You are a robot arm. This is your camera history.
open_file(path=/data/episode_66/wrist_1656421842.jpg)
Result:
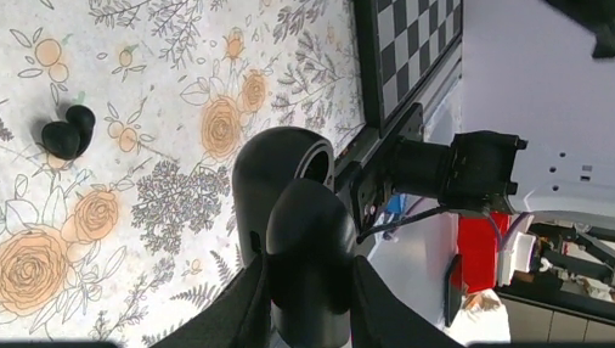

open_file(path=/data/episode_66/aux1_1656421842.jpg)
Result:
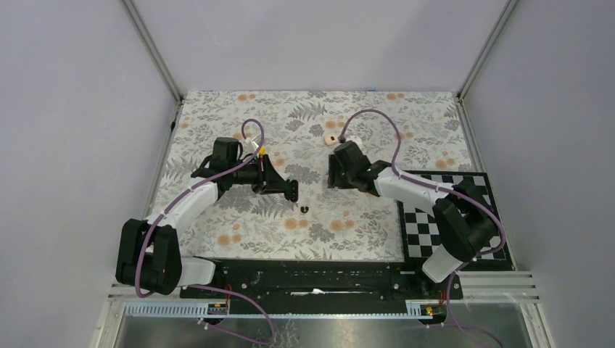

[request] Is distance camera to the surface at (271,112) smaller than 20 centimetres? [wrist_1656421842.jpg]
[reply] no
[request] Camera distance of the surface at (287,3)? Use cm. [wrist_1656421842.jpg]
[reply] 39.2 centimetres
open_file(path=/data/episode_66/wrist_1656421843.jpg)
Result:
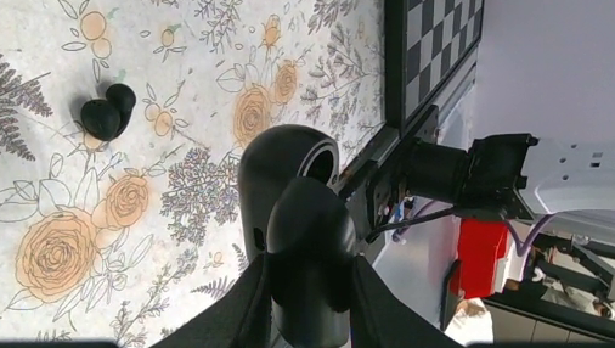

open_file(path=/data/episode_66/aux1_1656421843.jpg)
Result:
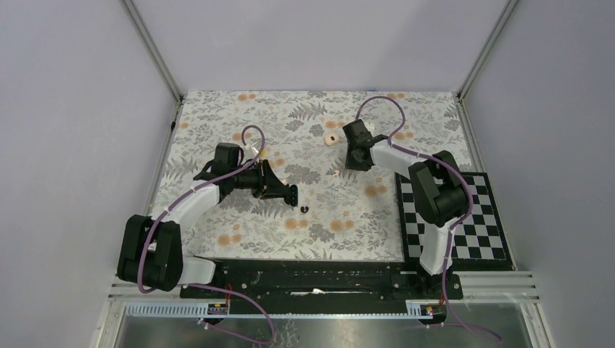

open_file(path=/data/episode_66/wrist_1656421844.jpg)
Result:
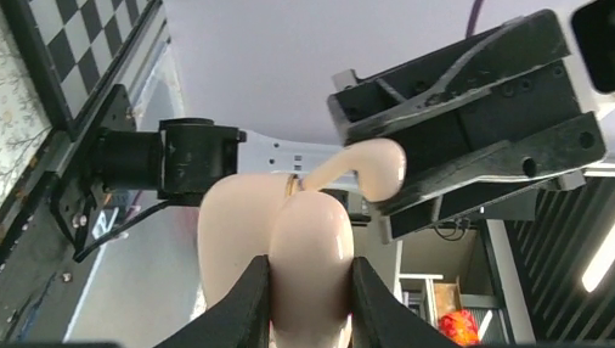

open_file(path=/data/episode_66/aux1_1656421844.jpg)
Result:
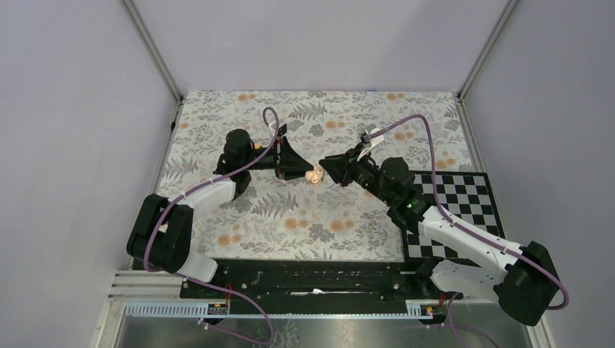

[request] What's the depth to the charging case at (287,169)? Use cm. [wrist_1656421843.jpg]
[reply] 13.9 centimetres
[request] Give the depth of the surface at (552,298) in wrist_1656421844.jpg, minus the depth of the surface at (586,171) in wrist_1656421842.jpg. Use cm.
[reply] 379.8 centimetres
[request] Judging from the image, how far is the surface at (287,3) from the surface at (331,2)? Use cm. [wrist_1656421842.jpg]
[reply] 6.8 centimetres
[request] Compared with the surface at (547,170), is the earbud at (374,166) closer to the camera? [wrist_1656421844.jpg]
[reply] yes
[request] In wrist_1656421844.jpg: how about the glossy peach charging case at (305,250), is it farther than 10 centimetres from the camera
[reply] yes
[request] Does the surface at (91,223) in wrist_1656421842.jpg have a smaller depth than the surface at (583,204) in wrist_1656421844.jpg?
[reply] yes
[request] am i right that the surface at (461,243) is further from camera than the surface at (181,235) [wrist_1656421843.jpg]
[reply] yes
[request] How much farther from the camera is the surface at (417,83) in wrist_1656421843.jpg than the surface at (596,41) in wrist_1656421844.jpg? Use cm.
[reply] 30.6 centimetres
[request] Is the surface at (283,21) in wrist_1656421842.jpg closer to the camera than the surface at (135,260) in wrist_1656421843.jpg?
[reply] no
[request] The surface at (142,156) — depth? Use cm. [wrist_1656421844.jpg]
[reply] 53.3 centimetres
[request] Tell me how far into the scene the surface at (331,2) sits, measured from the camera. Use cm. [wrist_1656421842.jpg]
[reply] 44.7 centimetres
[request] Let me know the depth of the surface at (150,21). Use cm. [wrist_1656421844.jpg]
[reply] 68.8 centimetres
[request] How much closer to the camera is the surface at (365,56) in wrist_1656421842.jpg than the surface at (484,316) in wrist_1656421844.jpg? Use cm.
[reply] 428.7 centimetres
